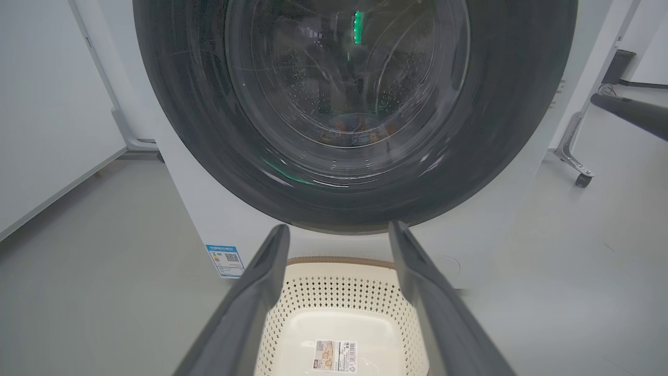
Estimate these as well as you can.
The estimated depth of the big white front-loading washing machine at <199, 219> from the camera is 507 mm.
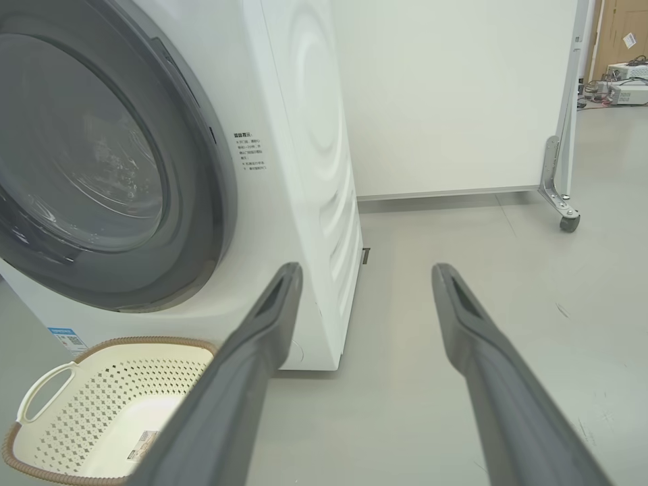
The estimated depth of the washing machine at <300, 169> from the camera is 483 mm.
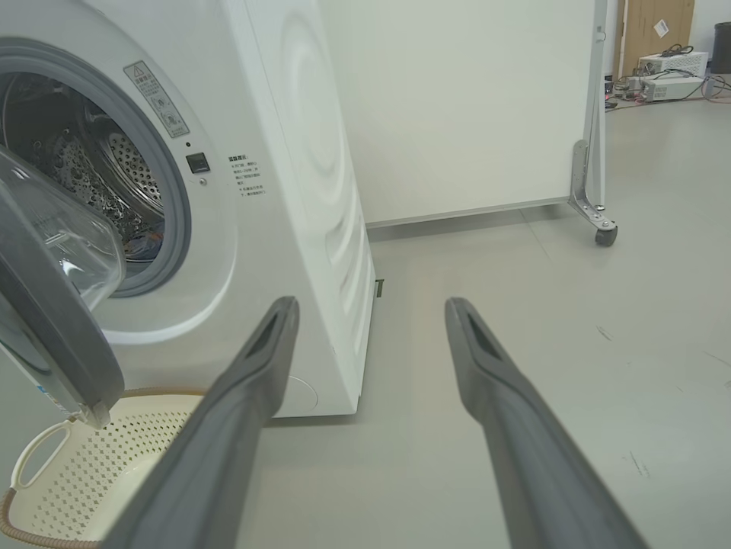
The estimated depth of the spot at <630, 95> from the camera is 2188 mm.
